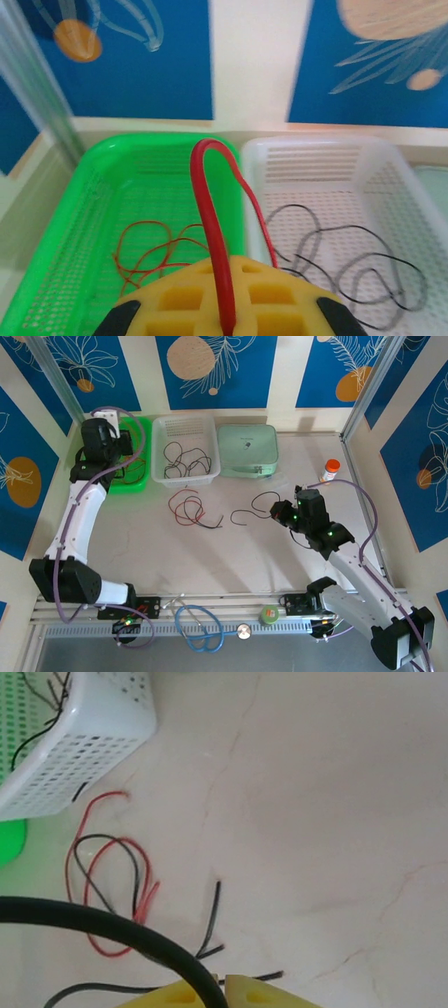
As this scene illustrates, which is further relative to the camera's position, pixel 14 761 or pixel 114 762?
pixel 14 761

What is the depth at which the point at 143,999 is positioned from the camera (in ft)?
0.259

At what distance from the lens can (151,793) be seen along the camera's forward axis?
0.408 m

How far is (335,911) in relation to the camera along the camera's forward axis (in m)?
0.272

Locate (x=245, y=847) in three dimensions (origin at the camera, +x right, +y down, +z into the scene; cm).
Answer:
(1.6, 0.5, 32.5)

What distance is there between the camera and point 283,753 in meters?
0.312

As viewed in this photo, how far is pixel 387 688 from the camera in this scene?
0.870 ft

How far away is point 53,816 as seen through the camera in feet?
1.752

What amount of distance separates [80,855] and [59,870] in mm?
45

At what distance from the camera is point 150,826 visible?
1.324 ft

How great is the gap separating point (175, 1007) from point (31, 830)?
1.798ft

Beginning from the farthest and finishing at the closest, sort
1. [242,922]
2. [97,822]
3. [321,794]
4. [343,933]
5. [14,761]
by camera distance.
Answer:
[14,761] → [97,822] → [242,922] → [321,794] → [343,933]

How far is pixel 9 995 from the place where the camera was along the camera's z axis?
0.558 m

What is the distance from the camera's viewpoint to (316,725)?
29.6 centimetres

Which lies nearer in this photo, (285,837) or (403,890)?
(403,890)

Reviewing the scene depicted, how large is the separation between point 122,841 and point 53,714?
0.762 ft

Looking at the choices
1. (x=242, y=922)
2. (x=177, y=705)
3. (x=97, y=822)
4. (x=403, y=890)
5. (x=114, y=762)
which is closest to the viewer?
(x=403, y=890)

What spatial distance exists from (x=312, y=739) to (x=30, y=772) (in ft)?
0.708

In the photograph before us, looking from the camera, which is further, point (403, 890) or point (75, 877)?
point (75, 877)

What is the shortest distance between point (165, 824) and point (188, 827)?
3.0 centimetres

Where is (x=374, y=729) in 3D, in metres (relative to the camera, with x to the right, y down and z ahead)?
(0.089, -0.066, 0.268)

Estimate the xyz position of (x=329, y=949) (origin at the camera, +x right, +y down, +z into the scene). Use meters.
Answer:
(0.063, 0.066, 0.272)

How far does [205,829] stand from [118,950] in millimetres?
148
